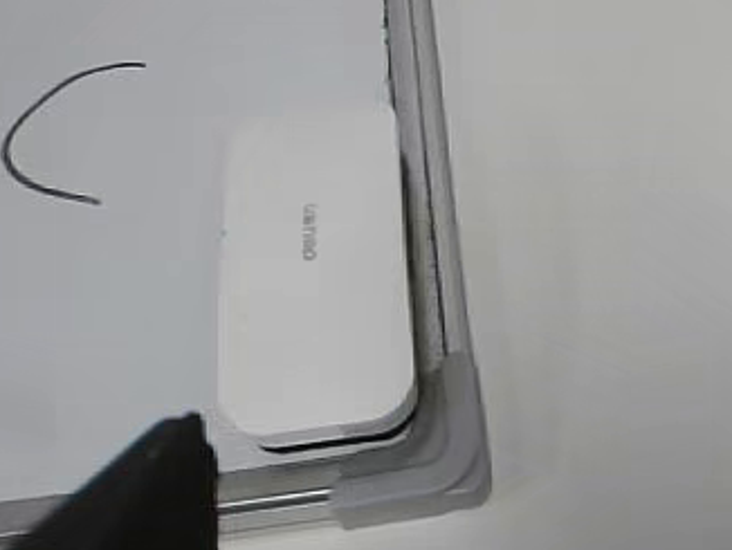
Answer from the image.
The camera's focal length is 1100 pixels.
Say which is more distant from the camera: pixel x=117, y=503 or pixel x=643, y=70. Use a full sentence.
Of pixel x=117, y=503 and pixel x=643, y=70, the one with the larger depth is pixel x=643, y=70.

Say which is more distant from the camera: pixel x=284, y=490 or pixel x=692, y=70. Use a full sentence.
Of pixel x=284, y=490 and pixel x=692, y=70, the one with the larger depth is pixel x=692, y=70.

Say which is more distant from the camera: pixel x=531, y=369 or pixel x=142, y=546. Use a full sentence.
Of pixel x=531, y=369 and pixel x=142, y=546, the one with the larger depth is pixel x=531, y=369.

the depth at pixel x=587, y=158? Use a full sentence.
From the lens, pixel x=587, y=158 is about 40.4cm away.

